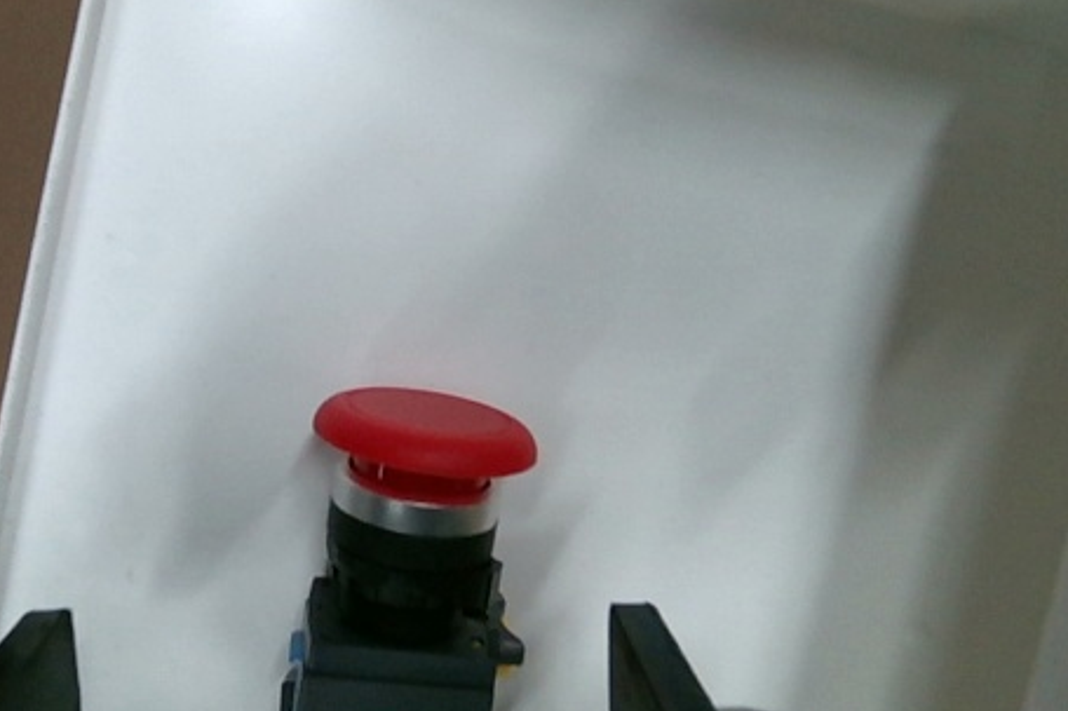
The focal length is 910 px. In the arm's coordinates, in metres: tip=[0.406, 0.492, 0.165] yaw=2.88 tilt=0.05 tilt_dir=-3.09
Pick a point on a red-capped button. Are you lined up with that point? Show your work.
Red-capped button: at (409, 599)
Spot straight below the gripper: (342, 622)
Gap right in the image ≈ 0.011 m
Gap up in the image ≈ 0.012 m
Image right, in the arm's axes = (cos(yaw), sin(yaw)) = (cos(2.88), sin(2.88)) = (-0.966, 0.259)
Image up, in the arm's axes = (-sin(yaw), cos(yaw)) = (-0.259, -0.966)
Move = gap right × image right + gap up × image up = 0.011 × (-0.966, 0.259) + 0.012 × (-0.259, -0.966) = (-0.014, -0.009) m
Target = tip + move = (0.406, 0.492) + (-0.014, -0.009) = (0.392, 0.483) m
Distance to move = √((-0.014)² + (-0.009)²) = 0.017 m
Lined up (within 0.02 m)? 0.017 < 0.02, so yes
